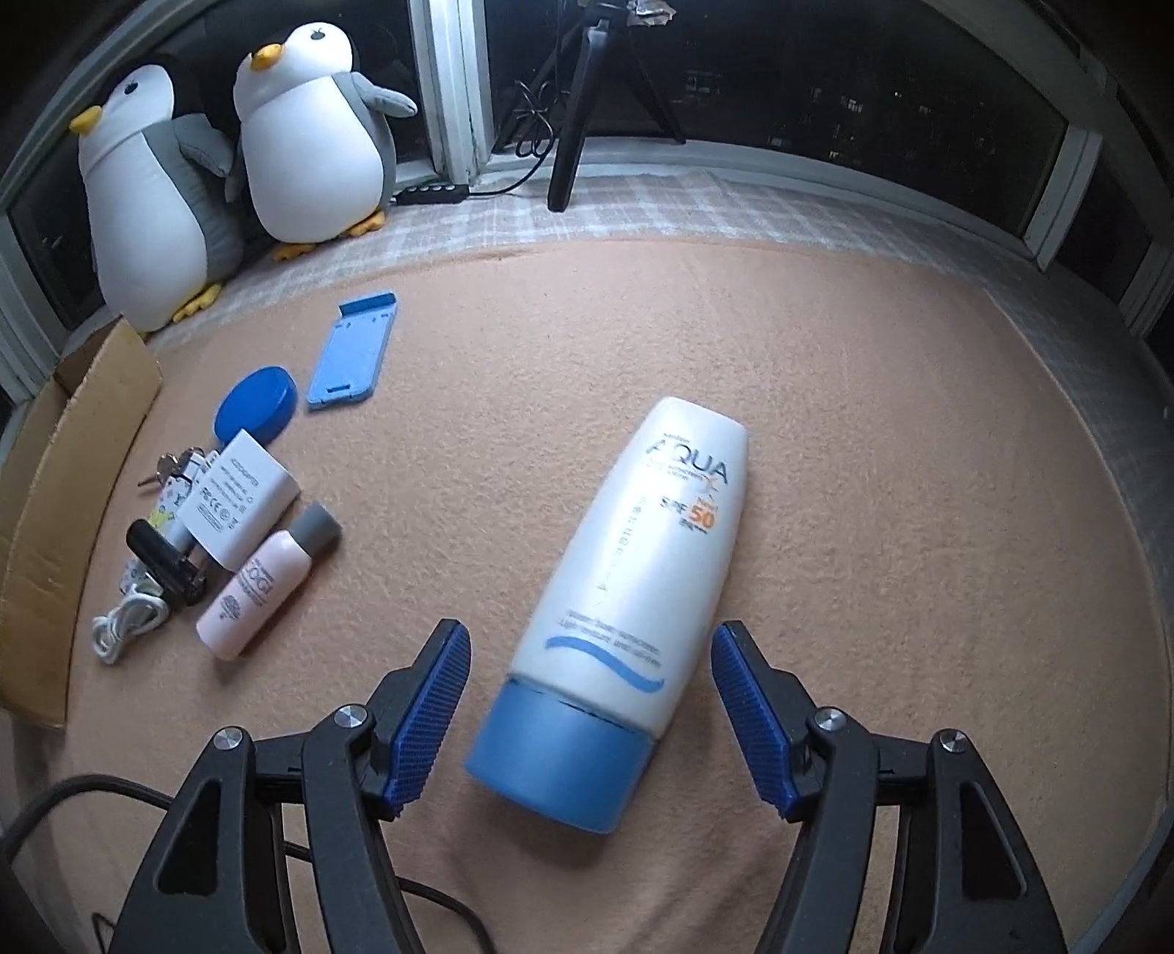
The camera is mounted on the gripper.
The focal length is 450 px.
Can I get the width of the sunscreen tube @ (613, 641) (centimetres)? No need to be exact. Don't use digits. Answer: five centimetres
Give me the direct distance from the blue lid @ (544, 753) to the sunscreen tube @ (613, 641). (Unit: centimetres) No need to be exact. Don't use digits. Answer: three centimetres
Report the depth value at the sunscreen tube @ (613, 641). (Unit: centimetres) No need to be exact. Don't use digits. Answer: eleven centimetres
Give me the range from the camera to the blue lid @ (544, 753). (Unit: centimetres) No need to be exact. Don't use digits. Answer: nine centimetres
